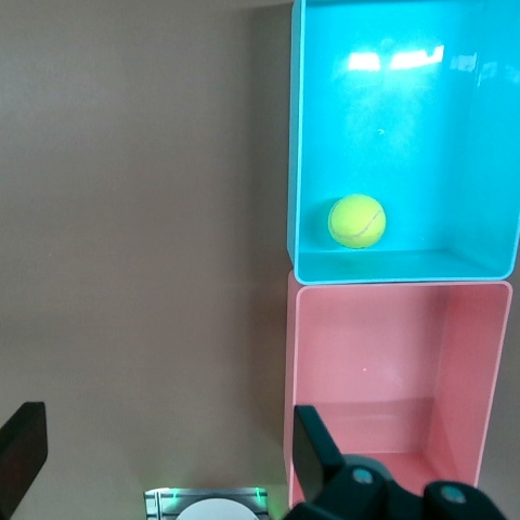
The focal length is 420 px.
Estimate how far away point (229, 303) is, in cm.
57.6
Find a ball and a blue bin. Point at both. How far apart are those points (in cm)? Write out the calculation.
Ball: pixel (355, 217), depth ≈ 48.8 cm
Blue bin: pixel (418, 94), depth ≈ 50.1 cm
Offset in the image plane ≈ 17.0 cm
Depth offset = 50.1 - 48.8 = 1.3 cm
Straight-line distance = sqrt(offset in the image plane^2 + depth offset^2) = sqrt(17.0^2 + 1.3^2) = 17.0 cm
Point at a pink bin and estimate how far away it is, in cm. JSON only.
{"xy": [394, 362], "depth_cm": 59.4}
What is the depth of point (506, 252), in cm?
45.5
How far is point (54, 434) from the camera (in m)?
0.637
